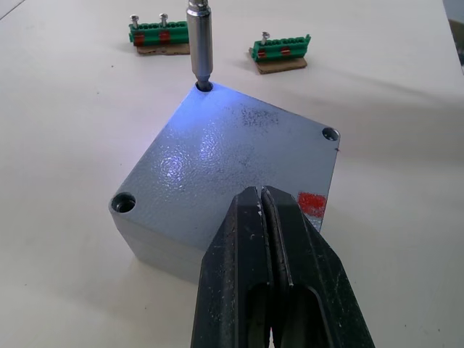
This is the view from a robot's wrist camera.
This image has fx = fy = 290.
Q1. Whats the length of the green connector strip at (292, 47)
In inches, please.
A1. 1.7 inches

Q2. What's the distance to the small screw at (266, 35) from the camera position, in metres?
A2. 0.202 metres

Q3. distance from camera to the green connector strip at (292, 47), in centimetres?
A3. 21.3 centimetres

